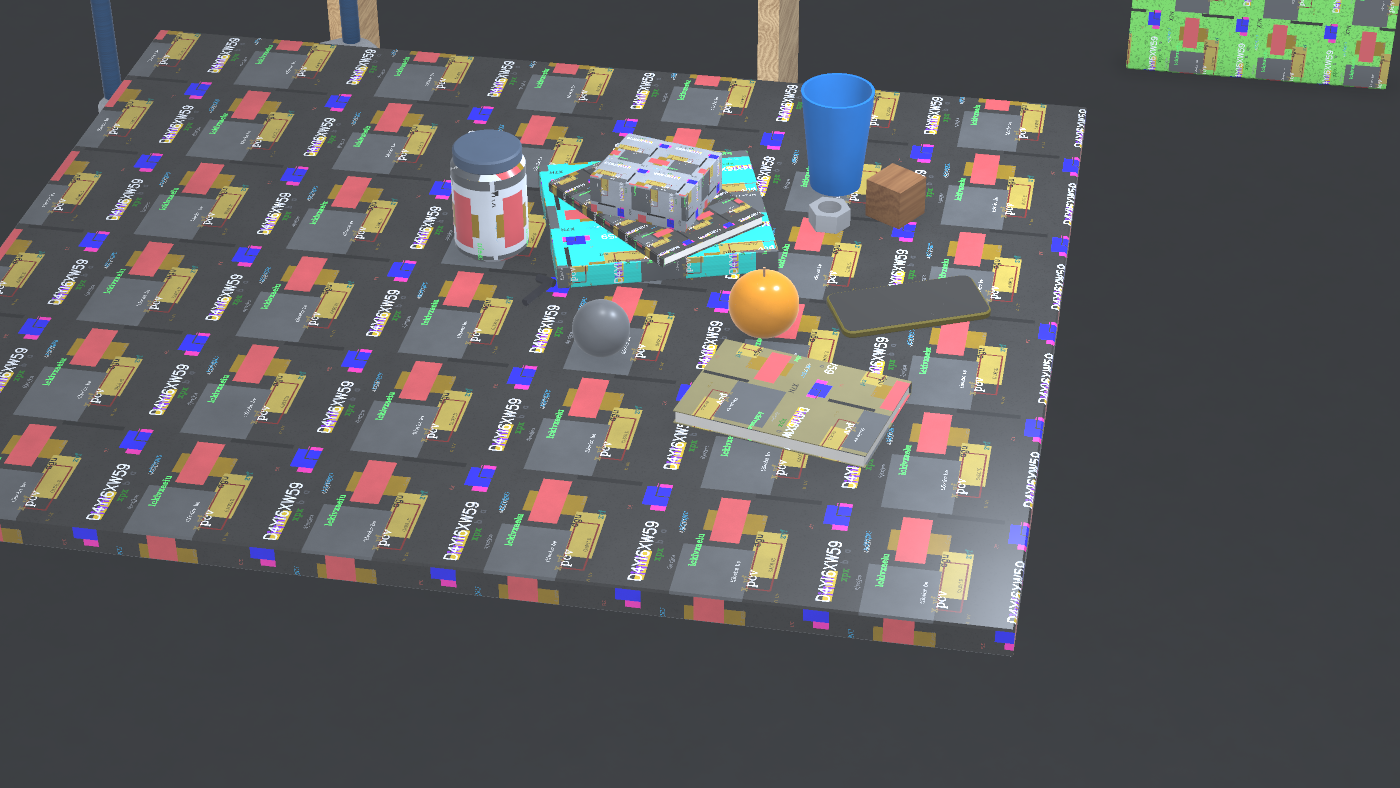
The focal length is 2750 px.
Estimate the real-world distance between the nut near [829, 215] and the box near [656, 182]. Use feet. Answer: 0.6
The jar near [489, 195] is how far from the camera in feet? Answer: 9.1
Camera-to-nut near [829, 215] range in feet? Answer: 9.4
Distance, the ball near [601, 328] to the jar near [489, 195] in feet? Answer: 0.7
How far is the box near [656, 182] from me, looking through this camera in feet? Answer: 9.2
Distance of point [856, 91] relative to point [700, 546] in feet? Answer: 2.3
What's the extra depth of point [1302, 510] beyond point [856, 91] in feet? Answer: 3.6
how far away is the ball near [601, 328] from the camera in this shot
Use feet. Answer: 8.7
